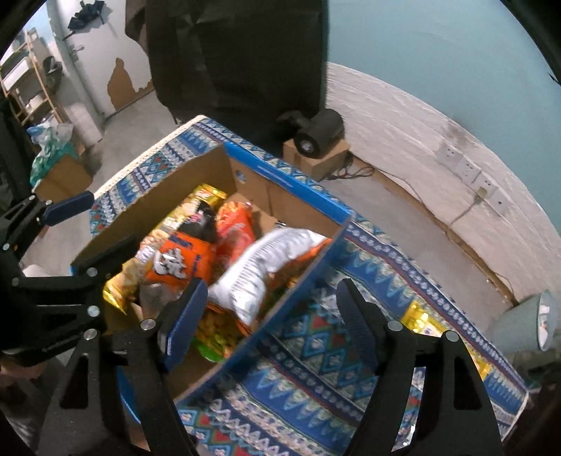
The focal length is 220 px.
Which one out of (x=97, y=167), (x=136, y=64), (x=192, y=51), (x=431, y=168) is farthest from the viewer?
(x=136, y=64)

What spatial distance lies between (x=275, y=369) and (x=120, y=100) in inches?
100.54

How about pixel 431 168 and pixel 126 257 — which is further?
pixel 431 168

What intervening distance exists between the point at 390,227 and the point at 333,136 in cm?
41.0

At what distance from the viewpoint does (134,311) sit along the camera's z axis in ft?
0.889

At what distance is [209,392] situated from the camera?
0.692 ft

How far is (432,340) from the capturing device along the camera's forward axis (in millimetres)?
64

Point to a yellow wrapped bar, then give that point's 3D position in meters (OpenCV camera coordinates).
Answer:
(417,315), at (0.196, 0.118, 0.224)

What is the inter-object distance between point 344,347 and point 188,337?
0.740 feet

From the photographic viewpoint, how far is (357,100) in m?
0.671

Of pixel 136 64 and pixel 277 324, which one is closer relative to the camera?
pixel 277 324

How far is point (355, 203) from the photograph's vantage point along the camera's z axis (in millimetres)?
801

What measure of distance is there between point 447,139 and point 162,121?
1.672 metres

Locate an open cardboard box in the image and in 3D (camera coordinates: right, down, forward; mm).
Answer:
[286, 202], at (21, -34, 295)

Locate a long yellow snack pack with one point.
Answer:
[207, 196]

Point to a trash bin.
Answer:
(525, 322)

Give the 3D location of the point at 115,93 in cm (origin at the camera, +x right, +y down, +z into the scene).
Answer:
(-159.7, -137.6, 146.1)

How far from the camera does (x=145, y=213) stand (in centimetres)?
27.1

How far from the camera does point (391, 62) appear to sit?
460 millimetres

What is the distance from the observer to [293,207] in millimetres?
288

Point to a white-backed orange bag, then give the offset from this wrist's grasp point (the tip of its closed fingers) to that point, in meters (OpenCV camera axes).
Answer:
(266, 266), offset (-0.006, 0.000, 0.069)

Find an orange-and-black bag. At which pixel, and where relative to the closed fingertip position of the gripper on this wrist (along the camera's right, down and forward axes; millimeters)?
[179,259], offset (-98, -2, 82)

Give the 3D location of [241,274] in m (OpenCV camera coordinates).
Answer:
(-0.026, 0.041, 0.185)
